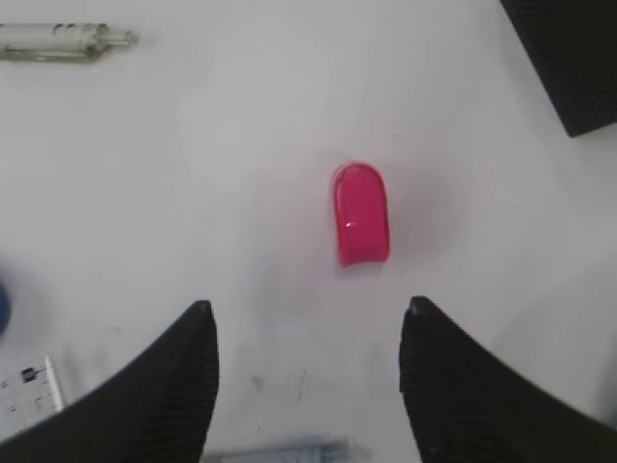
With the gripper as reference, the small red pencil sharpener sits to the right.
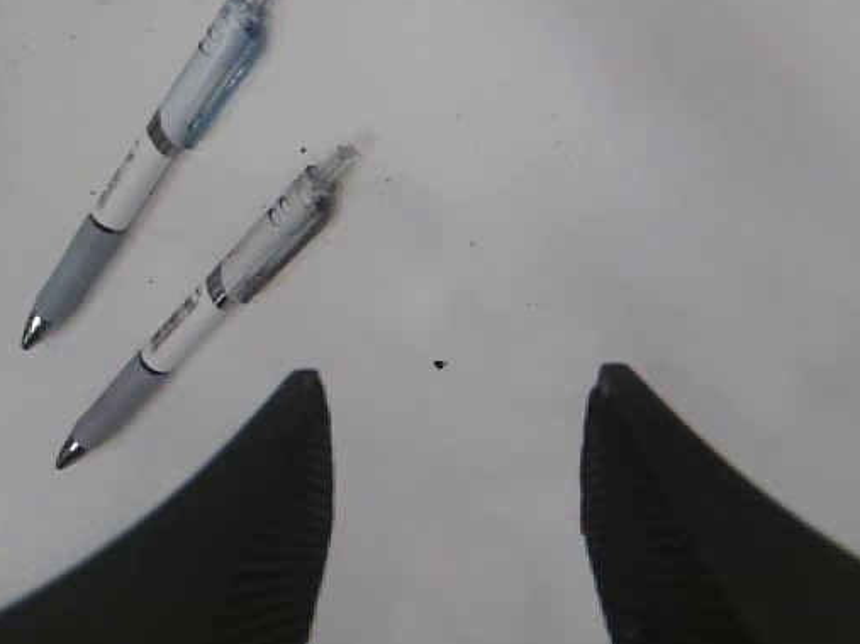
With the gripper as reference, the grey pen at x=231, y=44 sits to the left.
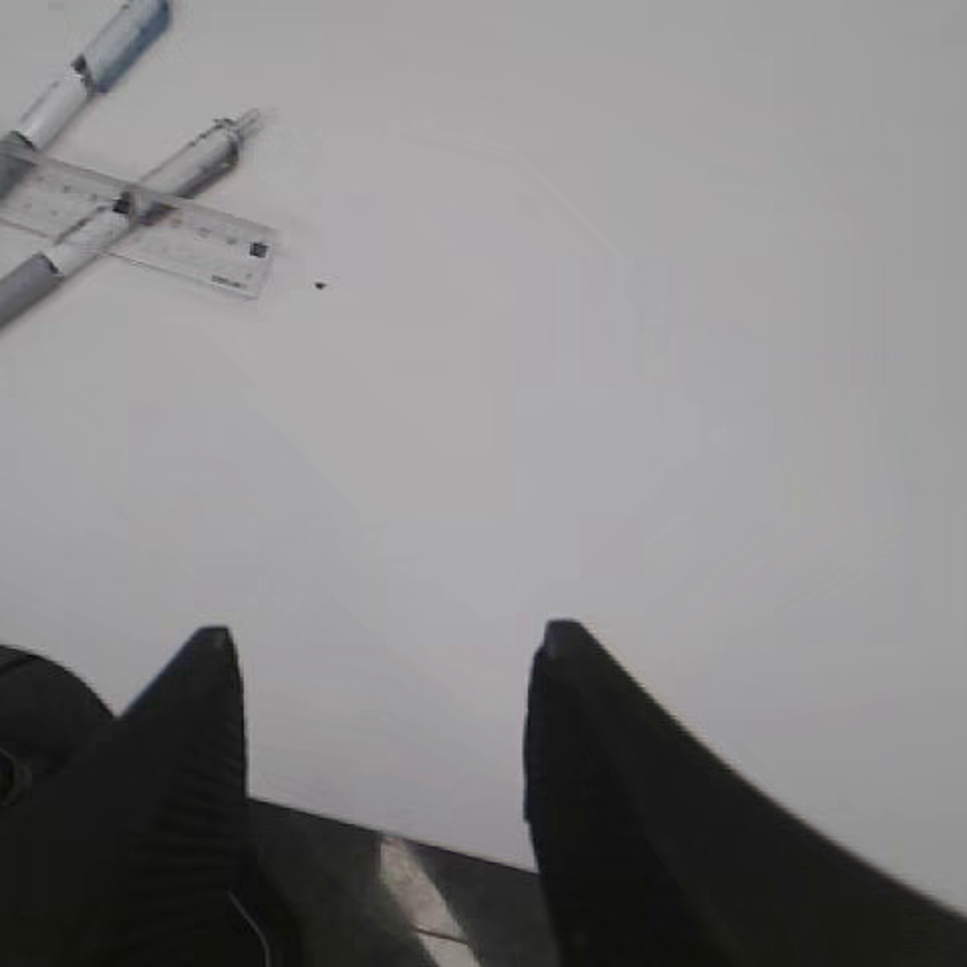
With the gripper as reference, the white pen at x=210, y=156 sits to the left.
